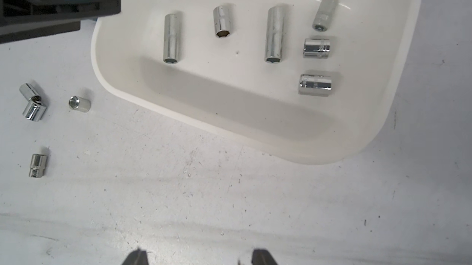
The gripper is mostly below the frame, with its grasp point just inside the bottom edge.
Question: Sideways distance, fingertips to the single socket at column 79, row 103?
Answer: 14.4 cm to the left

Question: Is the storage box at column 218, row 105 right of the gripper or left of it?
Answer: Right

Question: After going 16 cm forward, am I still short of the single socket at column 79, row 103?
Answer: Yes

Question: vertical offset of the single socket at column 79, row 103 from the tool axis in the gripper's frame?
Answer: 2.9 cm down

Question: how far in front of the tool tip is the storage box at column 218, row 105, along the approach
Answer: 17.8 cm

